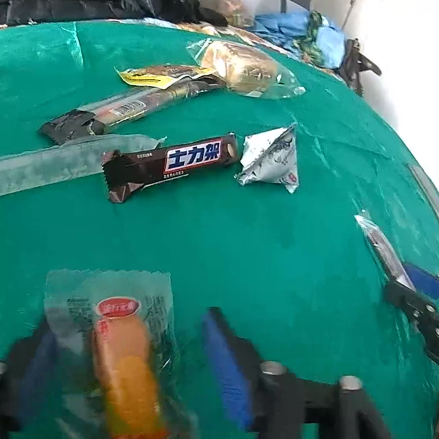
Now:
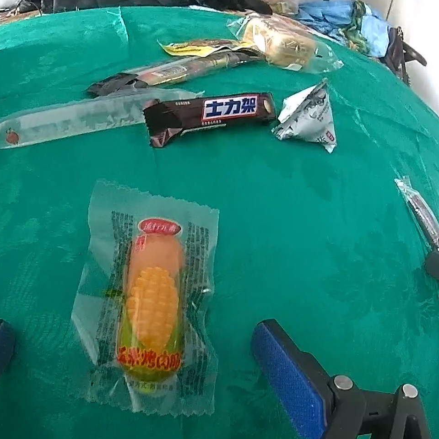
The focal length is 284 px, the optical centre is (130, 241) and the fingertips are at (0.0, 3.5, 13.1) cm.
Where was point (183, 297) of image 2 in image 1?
[156, 375]
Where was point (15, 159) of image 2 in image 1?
out of view
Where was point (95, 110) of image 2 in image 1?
[51, 160]
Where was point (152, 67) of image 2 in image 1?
[109, 103]
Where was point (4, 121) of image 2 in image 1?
out of view
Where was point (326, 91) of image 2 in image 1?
[292, 135]
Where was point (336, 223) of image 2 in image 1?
[298, 271]
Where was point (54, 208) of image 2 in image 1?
[16, 279]
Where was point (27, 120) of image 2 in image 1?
out of view
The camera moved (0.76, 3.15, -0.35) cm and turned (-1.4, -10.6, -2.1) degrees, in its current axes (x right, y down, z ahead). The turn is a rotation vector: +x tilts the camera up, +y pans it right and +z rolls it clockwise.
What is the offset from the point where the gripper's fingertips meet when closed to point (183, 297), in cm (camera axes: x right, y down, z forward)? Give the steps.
Same point in image 1: (156, 375)
Lens distortion: too large to triangulate
Depth by eye ~ 11.2 cm
Right of the camera = (x - centre x) * depth / focal length = (183 - 130) * 11.2 / 284 = 2.1 cm
Down from the camera = (y - centre y) * depth / focal length = (297 - 241) * 11.2 / 284 = 2.2 cm
Offset = (right, down, depth) - fingertips = (2.1, 2.2, 11.2) - (0.0, 3.5, 13.1) = (2.1, -1.3, -1.9) cm
Is that point where the fingertips would close? maybe
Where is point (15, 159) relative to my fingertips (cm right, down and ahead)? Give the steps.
Same point in image 1: out of view, so can't triangulate
Depth by eye ~ 16.8 cm
Right of the camera ~ -7.5 cm
Down from the camera ~ -5.3 cm
Offset = (right, down, depth) - fingertips = (-7.5, -5.3, 16.8) - (0.0, 3.5, 13.1) = (-7.5, -8.8, 3.7) cm
Is that point where the fingertips would close? no
